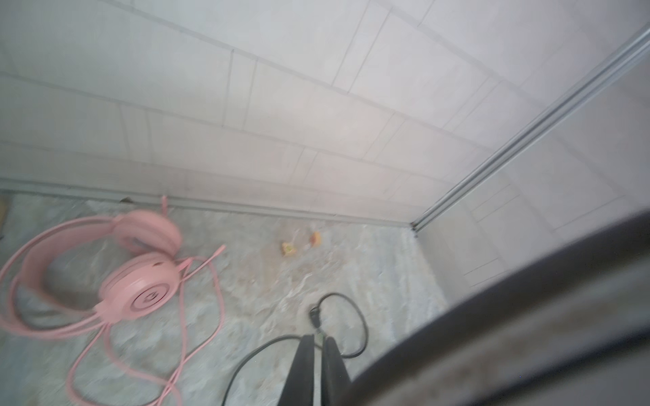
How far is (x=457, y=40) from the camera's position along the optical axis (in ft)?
1.306

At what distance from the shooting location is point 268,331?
452 mm

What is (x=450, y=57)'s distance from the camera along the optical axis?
1.374 ft

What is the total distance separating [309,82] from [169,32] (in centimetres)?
21.4

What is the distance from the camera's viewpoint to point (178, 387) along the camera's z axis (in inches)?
13.92

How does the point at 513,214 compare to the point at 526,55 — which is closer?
the point at 526,55

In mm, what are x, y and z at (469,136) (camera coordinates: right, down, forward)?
(407, -195, 592)

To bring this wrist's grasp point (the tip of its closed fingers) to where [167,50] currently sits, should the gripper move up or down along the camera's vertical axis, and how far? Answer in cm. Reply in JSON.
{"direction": "up", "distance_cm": 27.7}

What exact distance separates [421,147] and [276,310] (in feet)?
1.696

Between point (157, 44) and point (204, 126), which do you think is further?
point (204, 126)

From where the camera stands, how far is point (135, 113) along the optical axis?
0.387 metres

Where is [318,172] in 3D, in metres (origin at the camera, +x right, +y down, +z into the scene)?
(0.011, -0.105, 0.591)

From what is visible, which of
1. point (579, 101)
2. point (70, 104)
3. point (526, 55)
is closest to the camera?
point (70, 104)

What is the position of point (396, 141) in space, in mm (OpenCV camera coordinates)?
(204, -171, 558)

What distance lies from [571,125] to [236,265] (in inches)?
33.23

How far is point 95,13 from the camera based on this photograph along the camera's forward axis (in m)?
0.287

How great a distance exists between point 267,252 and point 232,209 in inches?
5.52

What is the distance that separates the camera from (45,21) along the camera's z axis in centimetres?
28.3

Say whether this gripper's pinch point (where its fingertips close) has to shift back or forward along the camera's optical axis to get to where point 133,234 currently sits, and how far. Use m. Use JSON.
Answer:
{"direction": "forward", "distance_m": 0.273}

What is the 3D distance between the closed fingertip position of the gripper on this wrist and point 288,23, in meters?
0.399

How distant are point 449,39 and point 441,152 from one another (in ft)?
0.933

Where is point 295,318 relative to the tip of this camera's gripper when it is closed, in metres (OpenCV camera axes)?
(-0.039, 0.155, 0.393)

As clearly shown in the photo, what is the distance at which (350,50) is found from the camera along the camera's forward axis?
1.242ft

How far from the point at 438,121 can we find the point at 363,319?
1.563 feet

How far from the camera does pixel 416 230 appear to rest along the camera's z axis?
894 millimetres

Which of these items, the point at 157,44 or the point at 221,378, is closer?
the point at 157,44

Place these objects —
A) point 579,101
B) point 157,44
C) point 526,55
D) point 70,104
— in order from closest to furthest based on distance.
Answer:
1. point 157,44
2. point 70,104
3. point 526,55
4. point 579,101
